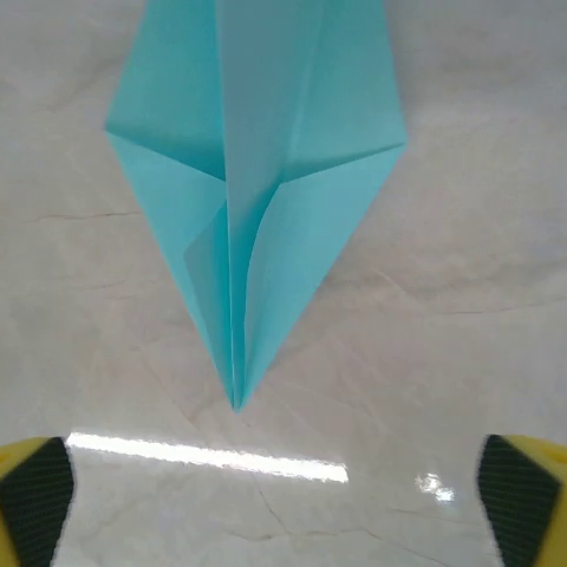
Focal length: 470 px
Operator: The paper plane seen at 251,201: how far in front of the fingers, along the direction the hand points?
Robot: 10.2 centimeters
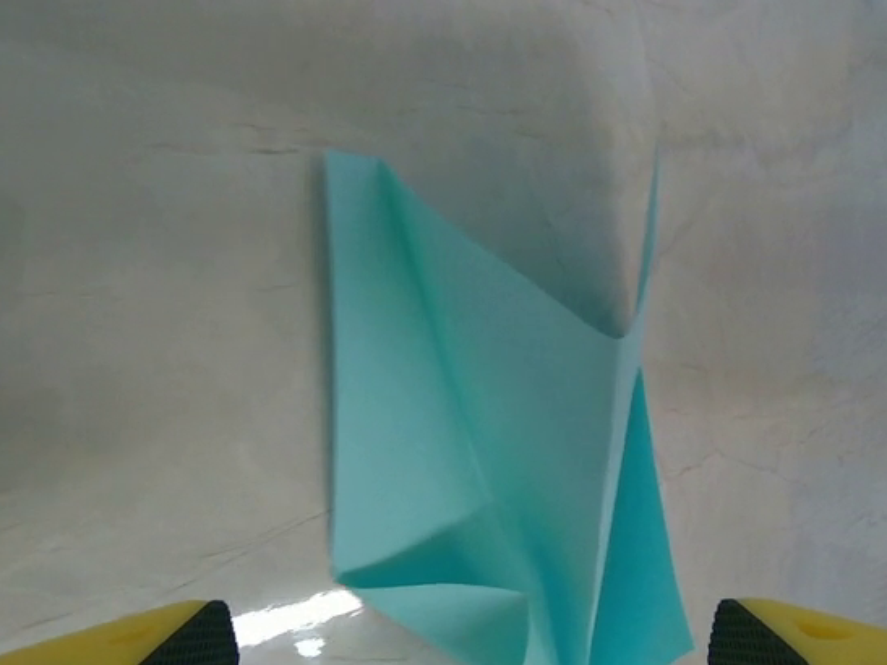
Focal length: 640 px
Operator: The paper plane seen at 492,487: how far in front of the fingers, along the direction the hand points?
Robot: 8.2 centimeters
